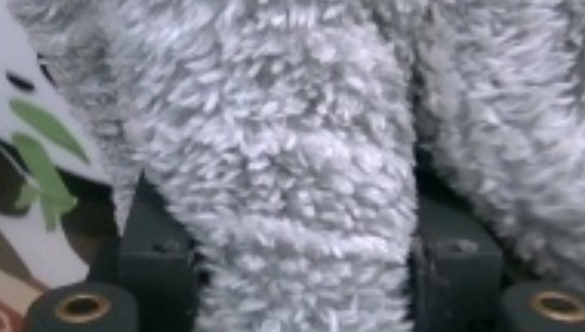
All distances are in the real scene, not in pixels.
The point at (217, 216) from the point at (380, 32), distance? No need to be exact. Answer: Roughly 29 millimeters.
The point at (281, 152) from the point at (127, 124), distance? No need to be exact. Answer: Roughly 21 millimeters.
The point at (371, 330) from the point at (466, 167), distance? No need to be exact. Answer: Roughly 23 millimeters.
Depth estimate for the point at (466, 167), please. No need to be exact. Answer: Roughly 84 millimeters.
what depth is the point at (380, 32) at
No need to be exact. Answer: Roughly 81 millimeters.
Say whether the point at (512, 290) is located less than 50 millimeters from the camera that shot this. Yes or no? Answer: No.
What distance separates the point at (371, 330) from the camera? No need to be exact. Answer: Roughly 78 millimeters.
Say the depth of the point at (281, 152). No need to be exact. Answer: Roughly 77 millimeters.
